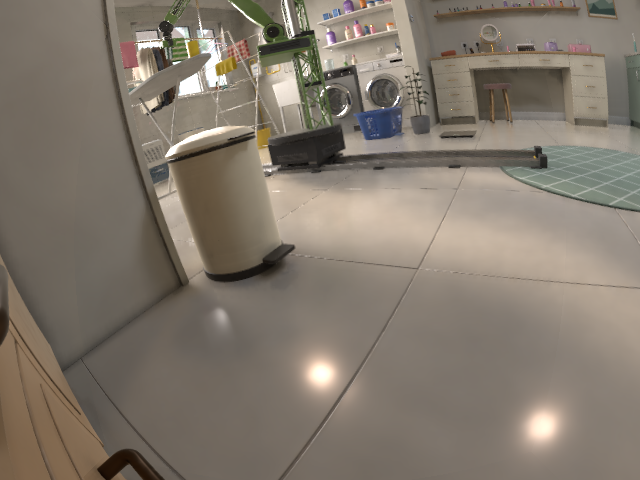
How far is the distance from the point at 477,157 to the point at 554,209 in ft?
2.19

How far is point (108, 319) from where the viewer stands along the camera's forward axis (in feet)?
2.10

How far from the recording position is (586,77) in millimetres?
2025

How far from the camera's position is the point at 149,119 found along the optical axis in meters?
3.39

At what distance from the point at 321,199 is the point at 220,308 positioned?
755 mm

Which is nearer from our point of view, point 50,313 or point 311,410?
point 311,410

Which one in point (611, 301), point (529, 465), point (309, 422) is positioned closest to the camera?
point (529, 465)

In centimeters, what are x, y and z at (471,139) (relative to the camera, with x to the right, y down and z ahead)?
(115.5, -76.6, 211.0)

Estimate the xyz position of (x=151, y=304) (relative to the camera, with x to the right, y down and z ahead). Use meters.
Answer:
(-0.455, 0.174, 0.750)

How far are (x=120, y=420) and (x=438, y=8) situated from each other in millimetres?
4375

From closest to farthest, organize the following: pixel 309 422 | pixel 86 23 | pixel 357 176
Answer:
pixel 309 422, pixel 86 23, pixel 357 176

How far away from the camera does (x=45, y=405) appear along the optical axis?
0.16 meters

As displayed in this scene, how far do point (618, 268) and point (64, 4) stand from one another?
1.44m

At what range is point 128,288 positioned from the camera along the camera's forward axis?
0.69 meters

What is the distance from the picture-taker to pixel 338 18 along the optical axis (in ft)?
11.24

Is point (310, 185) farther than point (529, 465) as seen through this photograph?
Yes

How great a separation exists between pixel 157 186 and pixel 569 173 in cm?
371.6

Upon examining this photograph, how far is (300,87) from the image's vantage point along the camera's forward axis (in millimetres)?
1776

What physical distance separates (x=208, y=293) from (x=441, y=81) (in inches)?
128.97

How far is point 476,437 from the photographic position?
29.9cm

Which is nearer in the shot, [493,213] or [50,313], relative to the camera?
[50,313]

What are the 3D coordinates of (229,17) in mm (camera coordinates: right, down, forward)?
(-1509, -3710, 4149)

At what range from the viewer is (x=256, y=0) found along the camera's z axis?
13.080 ft
